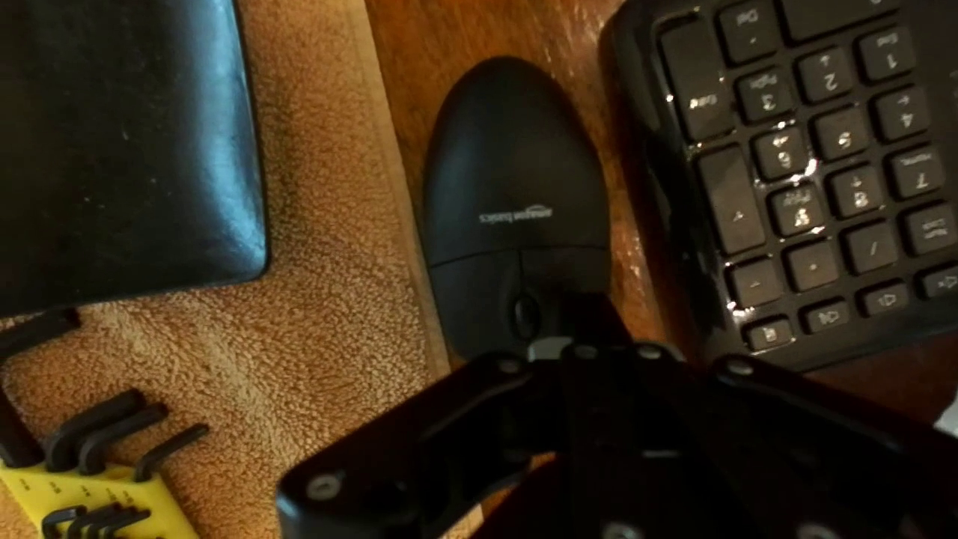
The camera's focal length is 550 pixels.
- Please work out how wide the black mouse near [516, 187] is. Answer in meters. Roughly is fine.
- About 0.06 m across.
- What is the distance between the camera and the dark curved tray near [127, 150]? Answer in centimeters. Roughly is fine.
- The camera is 18 cm from the dark curved tray near [127, 150].
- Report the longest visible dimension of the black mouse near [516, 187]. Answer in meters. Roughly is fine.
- It's 0.09 m long.
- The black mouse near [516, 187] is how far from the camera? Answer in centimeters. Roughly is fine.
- Looks like 17 cm.
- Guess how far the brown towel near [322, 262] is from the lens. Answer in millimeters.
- It's roughly 198 mm from the lens.
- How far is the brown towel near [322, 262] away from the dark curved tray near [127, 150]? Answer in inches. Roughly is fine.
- Around 3 in, point to point.
